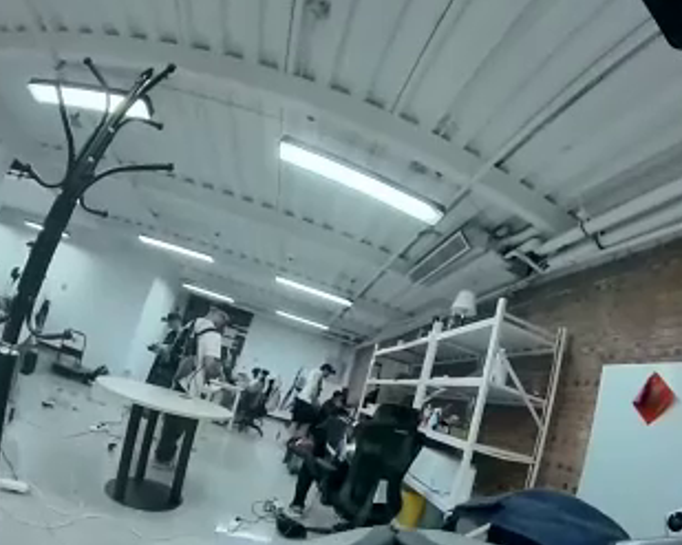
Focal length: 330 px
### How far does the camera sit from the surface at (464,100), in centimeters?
188.6 cm

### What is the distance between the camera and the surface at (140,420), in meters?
1.890 m

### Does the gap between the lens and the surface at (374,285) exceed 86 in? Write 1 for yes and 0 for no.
1

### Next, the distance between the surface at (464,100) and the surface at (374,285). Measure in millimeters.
3088 mm

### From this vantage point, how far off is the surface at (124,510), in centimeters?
157.8 cm

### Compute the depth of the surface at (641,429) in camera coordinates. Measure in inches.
32.8 in

